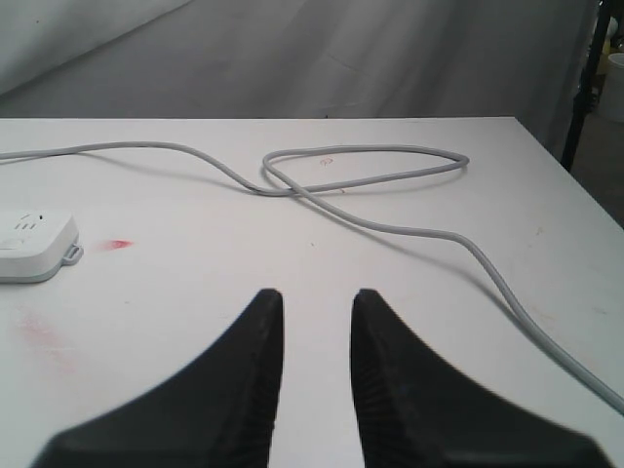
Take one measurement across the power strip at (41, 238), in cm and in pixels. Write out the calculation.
True size ≈ 6.1 cm
Opposite edges: (41, 211), (41, 281)
Size in the image = 281 − 211 = 70 px
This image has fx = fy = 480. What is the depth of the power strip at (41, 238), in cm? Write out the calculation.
Distance from the camera = focal length × true size ÷ size in the image = 480 × 6.1 ÷ 70 = 41.8 cm
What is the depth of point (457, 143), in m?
0.624
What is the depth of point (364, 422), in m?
0.101
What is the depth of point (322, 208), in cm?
48.5
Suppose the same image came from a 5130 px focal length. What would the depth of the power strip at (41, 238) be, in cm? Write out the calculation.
Distance from the camera = focal length × true size ÷ size in the image = 5130 × 6.1 ÷ 70 = 447.0 cm
